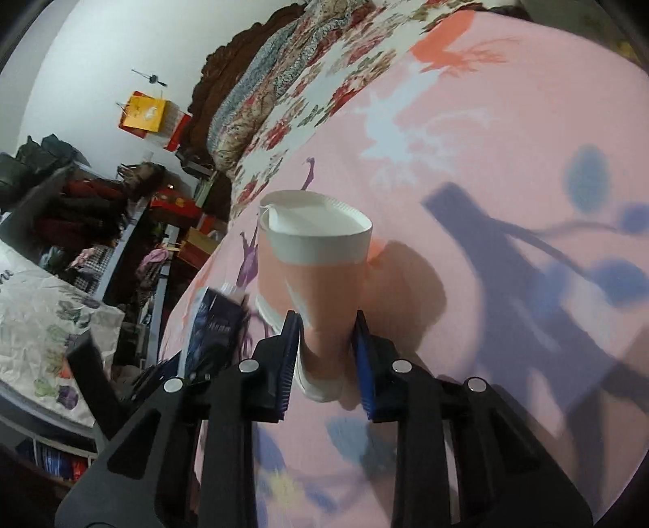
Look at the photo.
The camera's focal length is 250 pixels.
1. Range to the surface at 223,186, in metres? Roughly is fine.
Looks like 1.74 metres.
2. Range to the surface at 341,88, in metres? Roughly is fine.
Looks like 0.52 metres.
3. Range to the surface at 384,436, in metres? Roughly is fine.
Looks like 0.10 metres.
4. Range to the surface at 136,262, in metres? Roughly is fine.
Looks like 1.41 metres.
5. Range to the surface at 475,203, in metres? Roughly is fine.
Looks like 0.11 metres.
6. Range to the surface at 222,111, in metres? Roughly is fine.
Looks like 1.51 metres.
